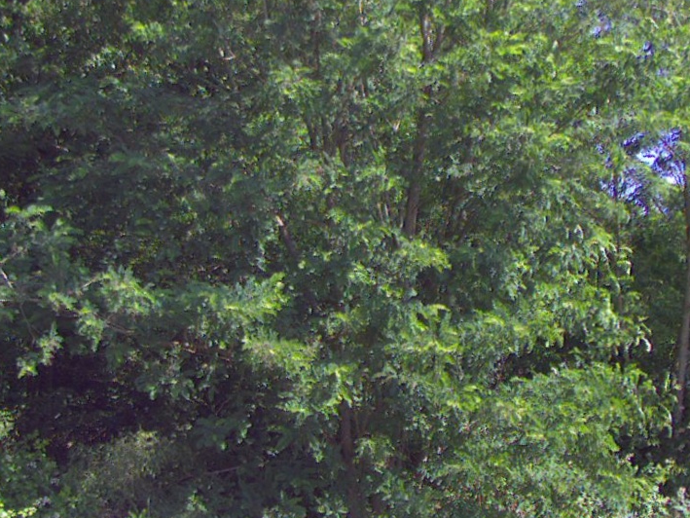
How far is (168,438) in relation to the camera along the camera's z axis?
35.2ft

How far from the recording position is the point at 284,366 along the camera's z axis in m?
9.10

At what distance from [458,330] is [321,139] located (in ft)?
8.72

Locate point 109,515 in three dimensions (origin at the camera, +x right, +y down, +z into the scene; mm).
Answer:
(-2640, 2782, 10404)

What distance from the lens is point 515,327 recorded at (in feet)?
29.7

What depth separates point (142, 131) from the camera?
9737 mm

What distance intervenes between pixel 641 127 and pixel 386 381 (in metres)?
3.65

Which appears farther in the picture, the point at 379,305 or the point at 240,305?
the point at 379,305

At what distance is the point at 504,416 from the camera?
29.4ft

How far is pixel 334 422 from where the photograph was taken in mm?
11481

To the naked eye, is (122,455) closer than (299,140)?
Yes

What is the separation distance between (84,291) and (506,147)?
14.4 ft

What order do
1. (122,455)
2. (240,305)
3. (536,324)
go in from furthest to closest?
(122,455) > (536,324) > (240,305)

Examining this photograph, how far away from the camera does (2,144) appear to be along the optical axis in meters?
12.5

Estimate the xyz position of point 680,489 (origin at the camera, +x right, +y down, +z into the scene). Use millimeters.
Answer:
(4648, 3165, 14493)

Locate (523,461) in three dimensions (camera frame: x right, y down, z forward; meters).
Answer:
(2.23, 2.51, 12.83)

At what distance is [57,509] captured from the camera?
9.70 meters

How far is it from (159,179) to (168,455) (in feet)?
10.2

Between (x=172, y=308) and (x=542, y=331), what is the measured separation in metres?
3.37

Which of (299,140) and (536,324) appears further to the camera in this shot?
(299,140)

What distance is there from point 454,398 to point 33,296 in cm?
393

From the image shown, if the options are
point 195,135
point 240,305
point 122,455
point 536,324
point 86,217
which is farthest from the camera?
point 86,217

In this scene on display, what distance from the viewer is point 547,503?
1034 cm
